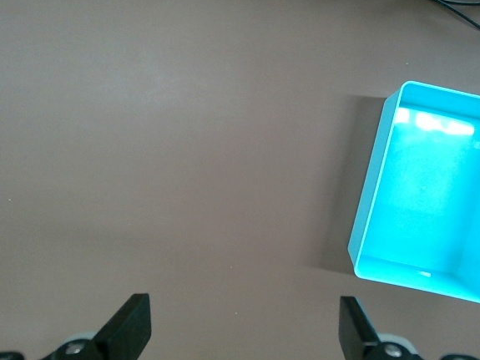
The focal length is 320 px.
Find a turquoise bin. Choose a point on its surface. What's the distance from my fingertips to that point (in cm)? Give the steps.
Where the fingertips would meet: at (247, 303), depth: about 16.4 cm
Turquoise bin: at (369, 194), depth: about 53.9 cm
Ahead = object depth - fingertip depth = 53.9 - 16.4 = 37.5 cm
Right of the fingertips: about 17.8 cm
Down from the fingertips: about -4.6 cm
Distance = sqrt(ahead^2 + right^2 + down^2) = sqrt(37.5^2 + 17.8^2 + (-4.6)^2) = 41.8 cm
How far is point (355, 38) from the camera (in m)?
0.581
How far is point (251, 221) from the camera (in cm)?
62.6
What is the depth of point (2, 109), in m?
0.611
